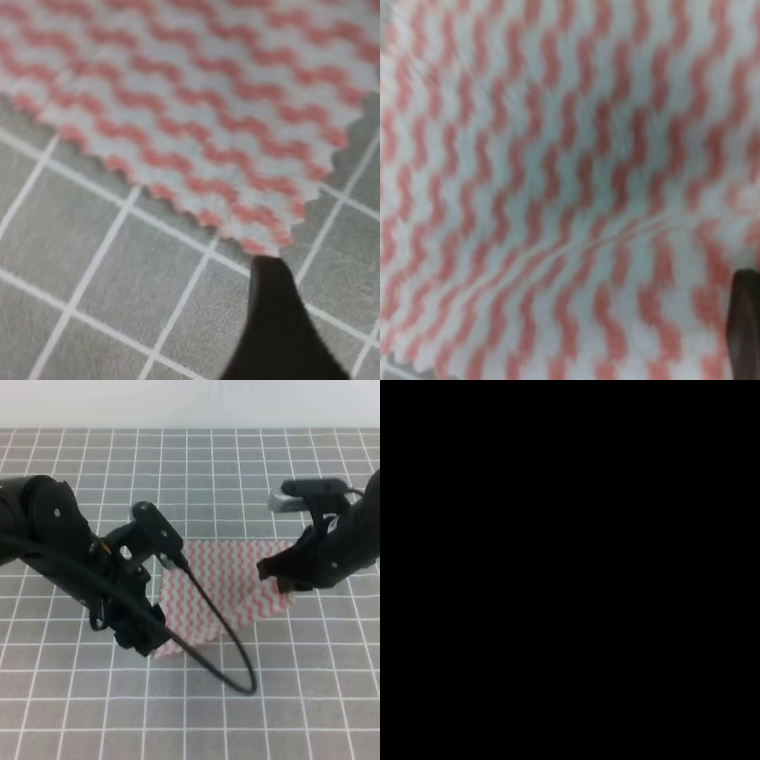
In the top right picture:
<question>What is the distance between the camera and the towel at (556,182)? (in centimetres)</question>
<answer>17.9 cm</answer>
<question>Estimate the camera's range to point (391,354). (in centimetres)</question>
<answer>19.1 cm</answer>
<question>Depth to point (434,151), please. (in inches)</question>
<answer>7.4 in</answer>
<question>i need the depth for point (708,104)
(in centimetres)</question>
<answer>16.5 cm</answer>
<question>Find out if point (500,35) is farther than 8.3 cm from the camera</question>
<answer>Yes</answer>
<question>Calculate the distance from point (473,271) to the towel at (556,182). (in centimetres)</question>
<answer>4.7 cm</answer>
